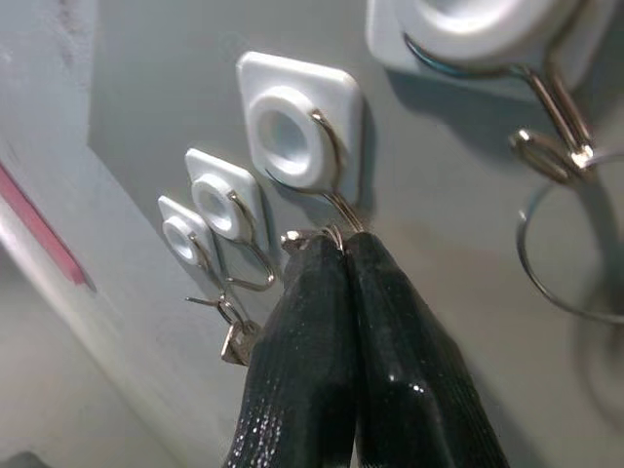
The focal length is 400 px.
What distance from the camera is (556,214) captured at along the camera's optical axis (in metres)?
0.075

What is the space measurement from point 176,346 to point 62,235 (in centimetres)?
24.0

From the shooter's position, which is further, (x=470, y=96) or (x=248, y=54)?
(x=248, y=54)

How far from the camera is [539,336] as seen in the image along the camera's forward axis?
9.4 cm

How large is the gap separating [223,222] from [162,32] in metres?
0.073

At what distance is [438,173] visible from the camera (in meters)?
0.090

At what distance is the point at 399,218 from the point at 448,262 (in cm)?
1.7

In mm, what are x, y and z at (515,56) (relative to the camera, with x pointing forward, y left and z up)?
(61, -31, 27)

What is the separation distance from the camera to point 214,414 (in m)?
0.464

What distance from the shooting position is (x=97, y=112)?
215 mm

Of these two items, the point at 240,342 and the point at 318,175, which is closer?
the point at 318,175

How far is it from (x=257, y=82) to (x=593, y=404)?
118mm

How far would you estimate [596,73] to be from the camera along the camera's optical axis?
2.37 inches

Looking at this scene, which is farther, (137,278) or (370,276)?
(137,278)

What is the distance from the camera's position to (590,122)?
64mm

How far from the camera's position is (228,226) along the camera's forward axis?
0.536 feet

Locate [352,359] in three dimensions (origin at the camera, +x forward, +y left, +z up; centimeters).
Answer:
(6.2, -0.6, -2.0)
